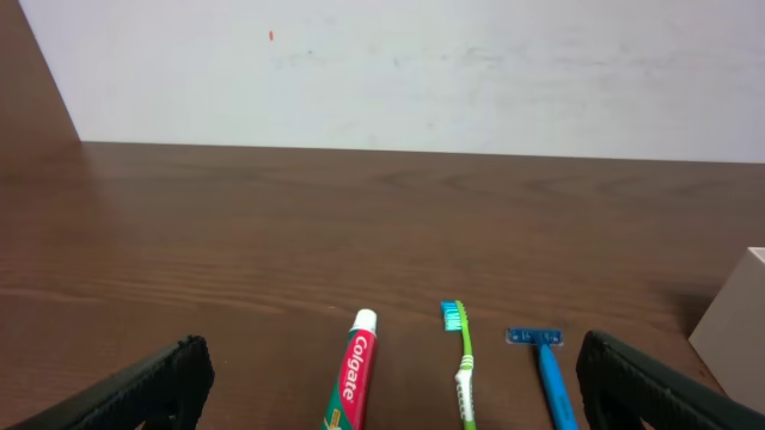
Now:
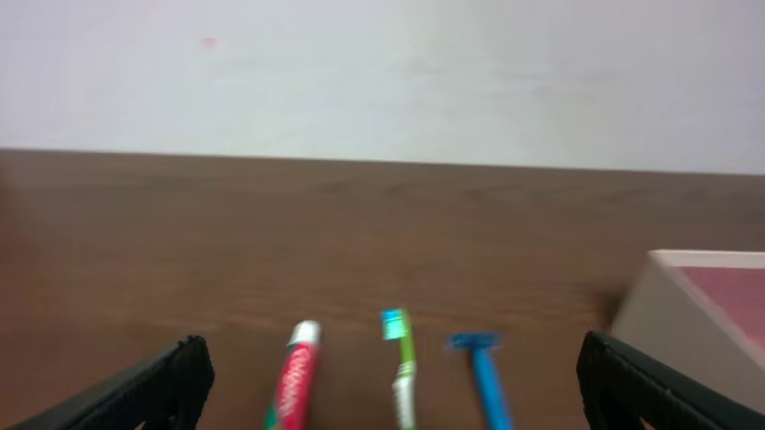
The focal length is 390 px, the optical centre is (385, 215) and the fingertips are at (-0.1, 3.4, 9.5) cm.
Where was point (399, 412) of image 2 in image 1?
[461, 404]
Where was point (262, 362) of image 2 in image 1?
[324, 346]
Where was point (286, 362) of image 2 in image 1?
[347, 348]
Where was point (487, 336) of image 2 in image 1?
[552, 331]
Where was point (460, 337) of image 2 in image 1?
[524, 331]
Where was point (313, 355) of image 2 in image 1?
[371, 343]
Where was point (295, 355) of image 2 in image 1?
[356, 342]
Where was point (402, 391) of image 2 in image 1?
[463, 383]
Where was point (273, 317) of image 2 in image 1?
[331, 304]
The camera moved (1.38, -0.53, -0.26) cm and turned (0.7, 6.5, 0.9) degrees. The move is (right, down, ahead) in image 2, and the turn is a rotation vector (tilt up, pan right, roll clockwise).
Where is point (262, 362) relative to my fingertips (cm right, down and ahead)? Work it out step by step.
Match in image 1: (324, 346)
Lens distortion: small, but the shift is too small to rely on once the turn is undone
Depth ≈ 29.0 cm
Right of the camera = (x − centre x) × depth / focal length = (262 − 385) × 29.0 / 390 = -9.1 cm
Down from the camera = (y − centre y) × depth / focal length = (362 − 215) × 29.0 / 390 = 10.9 cm
Offset = (right, down, depth) − fingertips = (-9.1, 10.9, 29.0) − (-0.1, 3.4, 9.5) = (-9.0, 7.5, 19.5) cm
Is that point where the fingertips would close? no
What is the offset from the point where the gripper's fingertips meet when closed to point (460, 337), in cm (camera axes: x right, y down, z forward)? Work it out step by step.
Match in image 1: (524, 331)
Lens distortion: small
Without the rotation = (524, 331) rotated by (-0.7, -6.5, -0.9) degrees = (478, 330)
Shift in x = 478 − 460 = 18 px
Pixels from centre = 478 − 385 = 93 px
Depth = (focal length × move right − pixels from centre × move ahead) / shift = (390 × 1.38 − 93 × (-0.26)) / 18 = (538.2 − (-24.18)) / 18 = 562.38 / 18 = 31.2 cm
Right of the camera = (x − centre x) × depth / focal length = (460 − 385) × 31.2 / 390 = 6.0 cm
Down from the camera = (y − centre y) × depth / focal length = (337 − 215) × 31.2 / 390 = 9.8 cm
Offset = (right, down, depth) − fingertips = (6.0, 9.8, 31.2) − (-0.1, 3.4, 9.5) = (6.1, 6.4, 21.7) cm
Is that point where the fingertips would close? no
